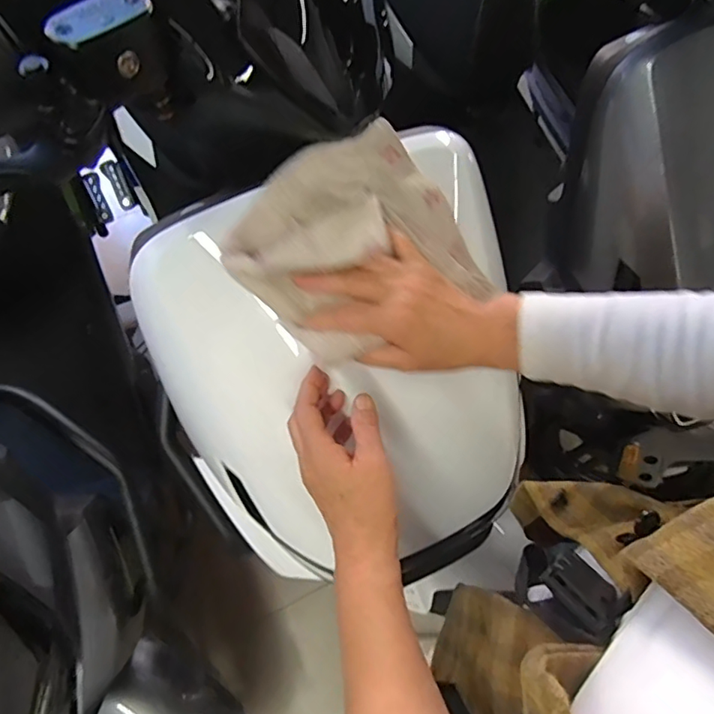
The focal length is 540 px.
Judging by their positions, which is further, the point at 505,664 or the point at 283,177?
the point at 283,177

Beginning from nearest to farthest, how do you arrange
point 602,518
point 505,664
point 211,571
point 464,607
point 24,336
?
point 505,664 → point 602,518 → point 464,607 → point 24,336 → point 211,571

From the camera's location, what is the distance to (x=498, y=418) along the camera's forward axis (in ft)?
1.865

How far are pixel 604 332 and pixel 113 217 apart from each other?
1148 mm

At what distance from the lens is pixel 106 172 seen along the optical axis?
116.8 cm

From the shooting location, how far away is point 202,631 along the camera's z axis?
1139 millimetres

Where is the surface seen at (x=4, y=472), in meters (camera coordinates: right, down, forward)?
(-0.355, 0.116, 0.542)

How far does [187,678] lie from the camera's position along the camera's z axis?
0.814 metres

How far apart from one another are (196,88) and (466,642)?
466 mm

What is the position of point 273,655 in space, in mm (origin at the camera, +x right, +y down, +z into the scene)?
(-181, 644, 1165)

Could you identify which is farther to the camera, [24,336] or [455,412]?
[24,336]

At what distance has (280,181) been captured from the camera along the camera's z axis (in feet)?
1.373

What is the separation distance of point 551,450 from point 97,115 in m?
1.120

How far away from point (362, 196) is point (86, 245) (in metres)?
0.901

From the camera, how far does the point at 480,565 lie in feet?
2.638

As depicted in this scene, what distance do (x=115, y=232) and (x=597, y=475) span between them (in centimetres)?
121.9

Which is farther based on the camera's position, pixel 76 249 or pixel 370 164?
pixel 76 249

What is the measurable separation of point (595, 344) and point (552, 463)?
888 mm

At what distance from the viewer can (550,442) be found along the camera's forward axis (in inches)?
47.02

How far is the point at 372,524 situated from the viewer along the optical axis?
1.249ft

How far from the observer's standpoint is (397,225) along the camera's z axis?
17.16 inches

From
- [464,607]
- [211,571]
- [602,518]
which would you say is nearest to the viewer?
[602,518]

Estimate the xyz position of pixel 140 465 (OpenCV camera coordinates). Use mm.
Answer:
(-387, 194, 964)
